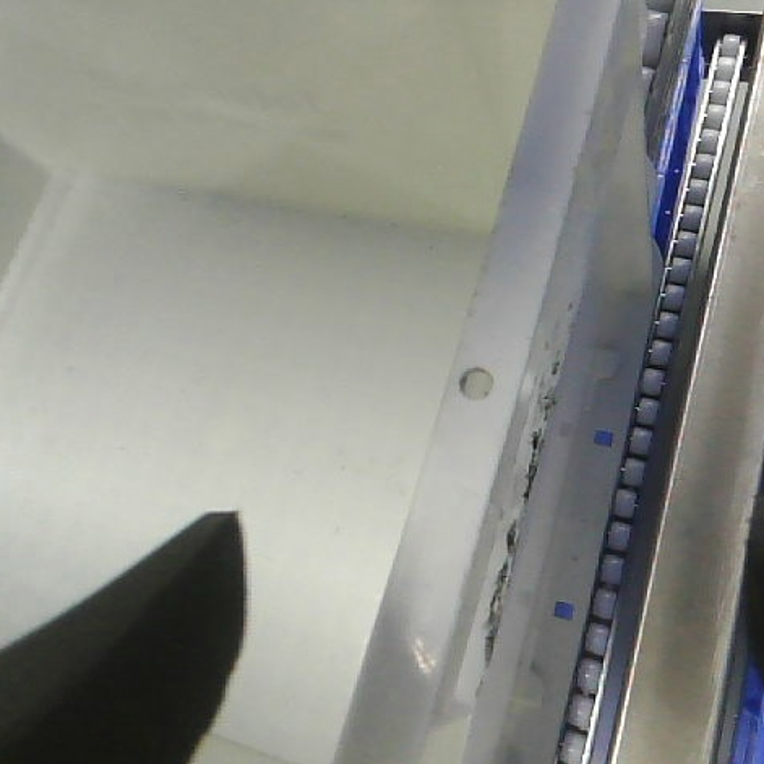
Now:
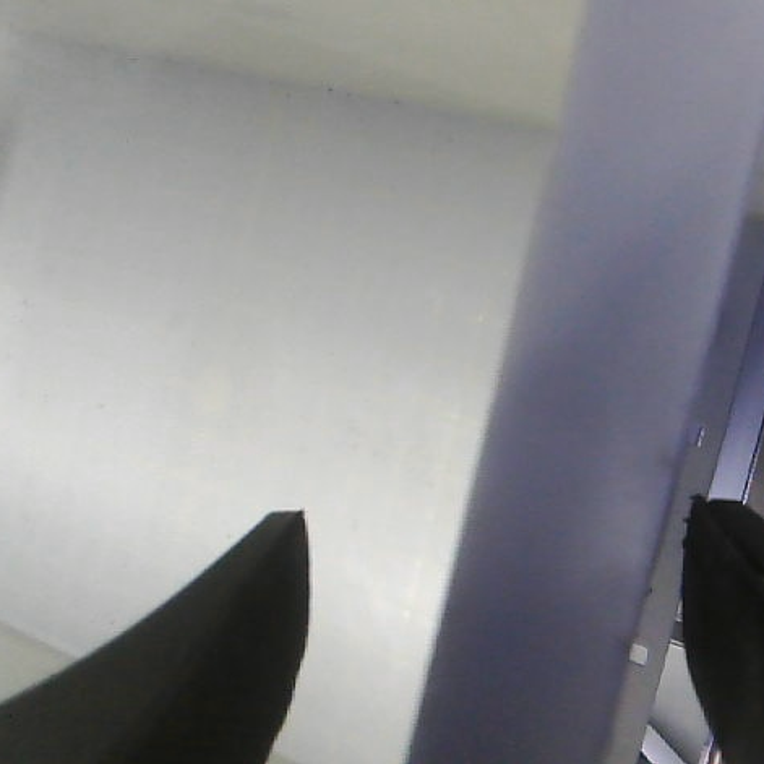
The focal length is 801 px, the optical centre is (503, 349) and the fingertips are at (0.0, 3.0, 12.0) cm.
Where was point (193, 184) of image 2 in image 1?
[225, 277]
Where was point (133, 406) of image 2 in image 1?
[152, 447]
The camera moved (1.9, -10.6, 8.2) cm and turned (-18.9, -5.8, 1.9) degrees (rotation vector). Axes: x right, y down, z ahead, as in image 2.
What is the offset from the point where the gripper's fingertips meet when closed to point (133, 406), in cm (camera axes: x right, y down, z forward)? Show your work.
Same point in image 1: (152, 447)
Lens distortion: small
Corrected for the turn = (152, 447) rotated by (18.9, 5.8, -1.9) degrees = (241, 191)
Parallax in y = 191 − 406 = -215 px
Pixels from centre = 191 − 349 = -158 px
Depth = (focal length × move down − pixels from centre × move ahead) / parallax = (801 × (-10.6) − (-158) × 8.2) / (-215) = (-8490.6 − (-1295.6)) / (-215) = -7195 / (-215) = 33.5 cm
Right of the camera = (x − centre x) × depth / focal length = (133 − 503) × 33.5 / 801 = -15.5 cm
Down from the camera = (y − centre y) × depth / focal length = (406 − 349) × 33.5 / 801 = 2.4 cm
From the fingertips = (right, down, depth) − fingertips = (-15.5, 2.4, 33.5) − (0.0, 3.0, 12.0) = (-15.5, -0.6, 21.5) cm
If I closed now, would that point be between the fingertips? no
